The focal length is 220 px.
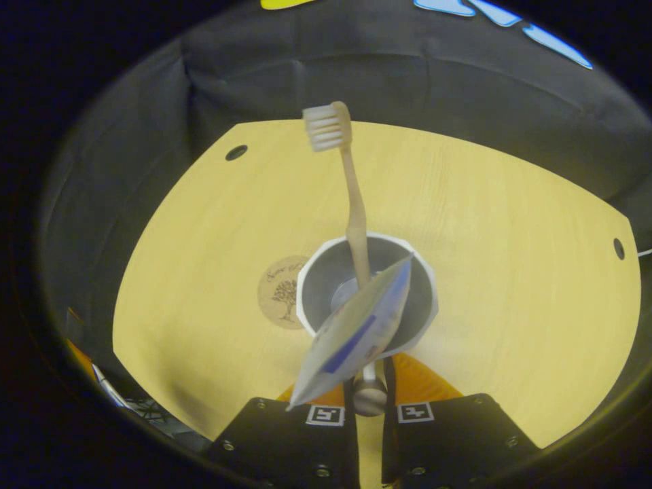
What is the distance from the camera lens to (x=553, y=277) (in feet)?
0.55

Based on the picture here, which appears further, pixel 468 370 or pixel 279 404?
pixel 468 370

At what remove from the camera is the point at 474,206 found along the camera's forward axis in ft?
0.81

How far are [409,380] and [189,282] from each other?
1.018 ft

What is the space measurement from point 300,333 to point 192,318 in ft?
0.54

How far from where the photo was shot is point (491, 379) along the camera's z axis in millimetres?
143

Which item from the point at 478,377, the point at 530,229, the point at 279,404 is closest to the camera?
the point at 279,404

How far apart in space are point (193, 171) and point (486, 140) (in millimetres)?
652

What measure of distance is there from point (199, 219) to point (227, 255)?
0.381ft

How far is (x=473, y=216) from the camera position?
0.24 meters

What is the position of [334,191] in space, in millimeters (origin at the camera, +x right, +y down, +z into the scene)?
(10, -84, 298)

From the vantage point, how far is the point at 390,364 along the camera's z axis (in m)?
0.10

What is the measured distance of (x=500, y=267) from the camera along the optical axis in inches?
7.85

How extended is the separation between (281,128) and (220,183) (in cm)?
19.8

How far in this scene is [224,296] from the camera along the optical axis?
0.25 meters

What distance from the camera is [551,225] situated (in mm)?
200

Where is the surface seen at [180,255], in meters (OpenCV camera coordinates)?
(-0.243, 0.018, 0.300)

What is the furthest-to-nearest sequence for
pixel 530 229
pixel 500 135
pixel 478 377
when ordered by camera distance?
pixel 500 135 > pixel 530 229 > pixel 478 377

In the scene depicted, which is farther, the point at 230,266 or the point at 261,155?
the point at 261,155

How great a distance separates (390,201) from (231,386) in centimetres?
34.3

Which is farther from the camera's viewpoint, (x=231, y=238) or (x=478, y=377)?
(x=231, y=238)

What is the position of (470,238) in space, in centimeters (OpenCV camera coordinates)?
(17.5, -0.9, 22.5)

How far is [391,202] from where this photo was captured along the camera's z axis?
0.894ft
